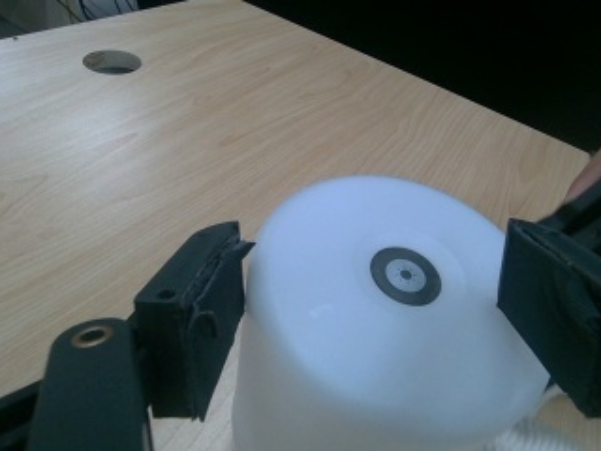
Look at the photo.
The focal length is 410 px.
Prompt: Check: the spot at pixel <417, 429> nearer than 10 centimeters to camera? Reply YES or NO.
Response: YES.

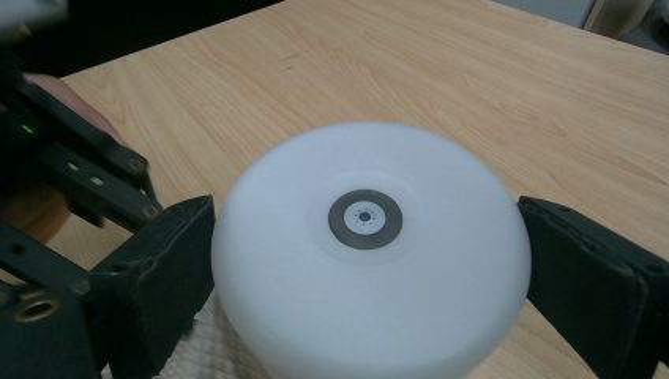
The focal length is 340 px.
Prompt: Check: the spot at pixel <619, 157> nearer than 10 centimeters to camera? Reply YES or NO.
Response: NO.

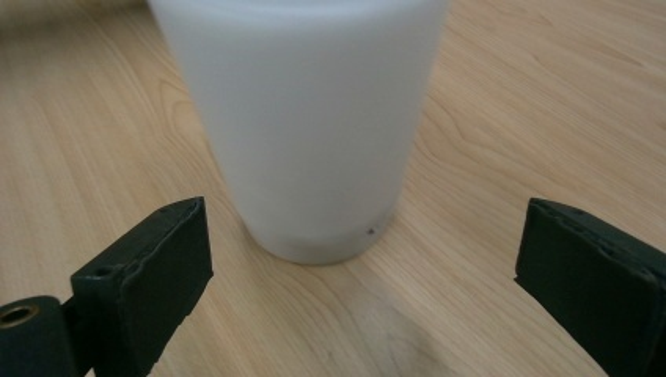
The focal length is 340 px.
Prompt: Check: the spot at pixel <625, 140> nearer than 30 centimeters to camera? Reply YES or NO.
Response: YES.

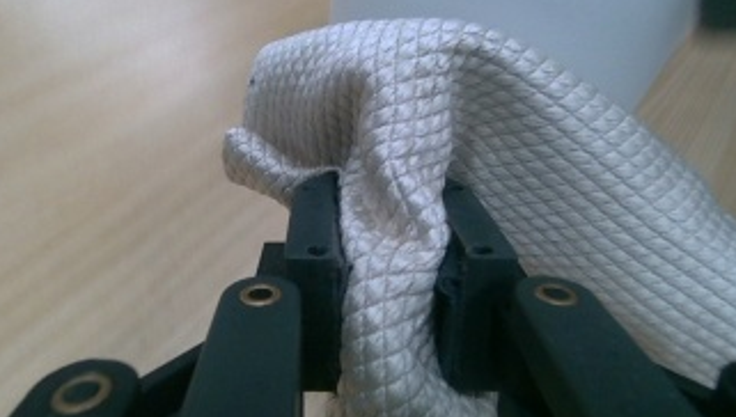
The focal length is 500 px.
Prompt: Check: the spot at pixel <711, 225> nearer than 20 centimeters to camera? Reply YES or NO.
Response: YES.

